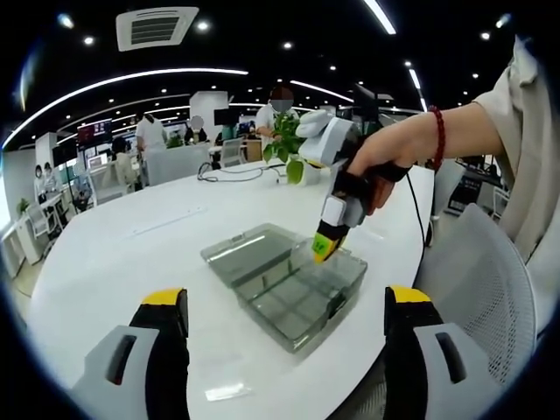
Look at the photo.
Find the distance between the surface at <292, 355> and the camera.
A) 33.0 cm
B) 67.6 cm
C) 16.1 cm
C
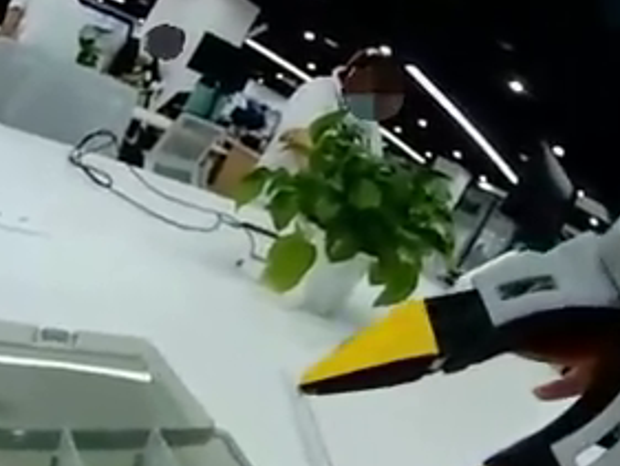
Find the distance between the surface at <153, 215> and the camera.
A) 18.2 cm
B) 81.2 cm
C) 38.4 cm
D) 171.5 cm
B
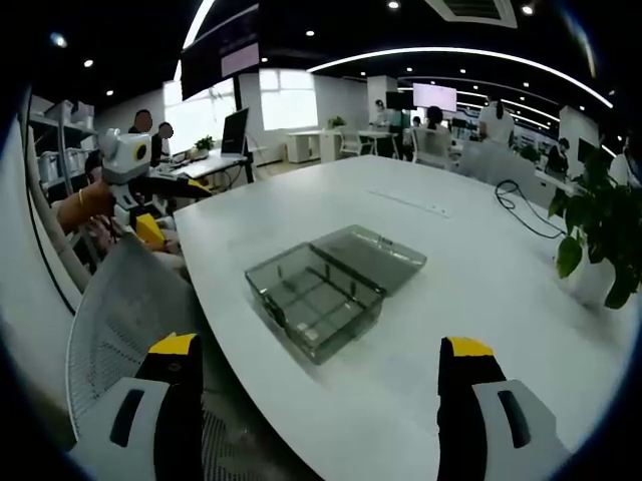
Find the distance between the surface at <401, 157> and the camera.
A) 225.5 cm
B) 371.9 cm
B
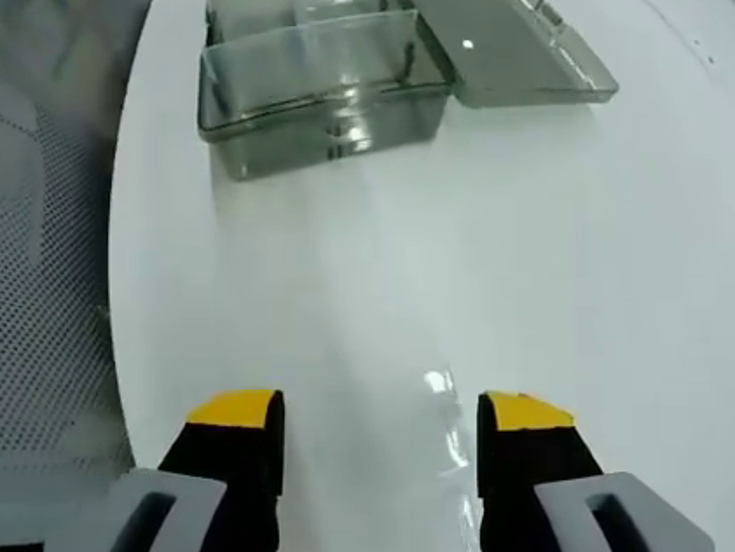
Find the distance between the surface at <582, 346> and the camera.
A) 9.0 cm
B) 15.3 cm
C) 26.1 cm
B
